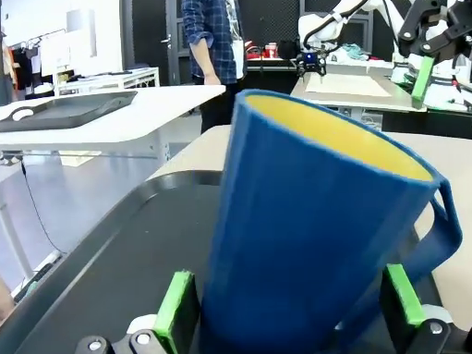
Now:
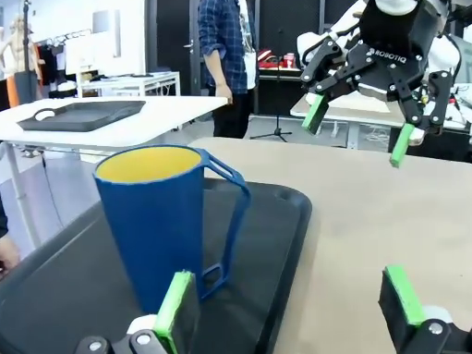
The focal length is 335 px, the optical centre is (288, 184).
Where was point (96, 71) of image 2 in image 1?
[72, 71]
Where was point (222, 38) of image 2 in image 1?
[208, 26]
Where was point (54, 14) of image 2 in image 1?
[27, 16]
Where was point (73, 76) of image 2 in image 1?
[49, 77]
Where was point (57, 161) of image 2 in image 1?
[37, 167]
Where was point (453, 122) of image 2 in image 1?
[457, 104]
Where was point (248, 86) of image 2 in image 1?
[237, 75]
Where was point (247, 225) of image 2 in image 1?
hidden
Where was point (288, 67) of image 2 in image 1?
[271, 56]
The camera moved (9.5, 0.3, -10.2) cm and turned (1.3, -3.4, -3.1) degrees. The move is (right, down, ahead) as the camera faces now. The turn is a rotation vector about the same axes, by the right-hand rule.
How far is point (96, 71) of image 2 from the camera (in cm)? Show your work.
Same point in image 1: (72, 71)
Lens distortion: too large to triangulate
Depth by eye ≈ 385.2 cm
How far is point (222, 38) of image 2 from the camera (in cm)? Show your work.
Same point in image 1: (208, 26)
Lens distortion: too large to triangulate
Depth by eye ≈ 171.0 cm
